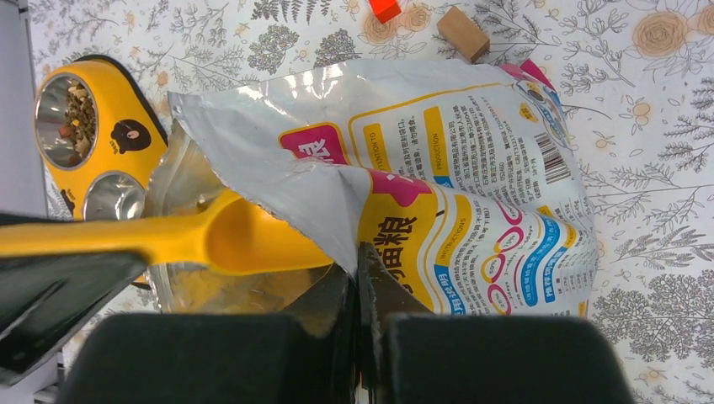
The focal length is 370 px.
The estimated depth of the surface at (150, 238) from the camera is 19 centimeters.
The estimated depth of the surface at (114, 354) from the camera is 3 centimeters.
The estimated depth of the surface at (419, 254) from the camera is 17 centimeters.
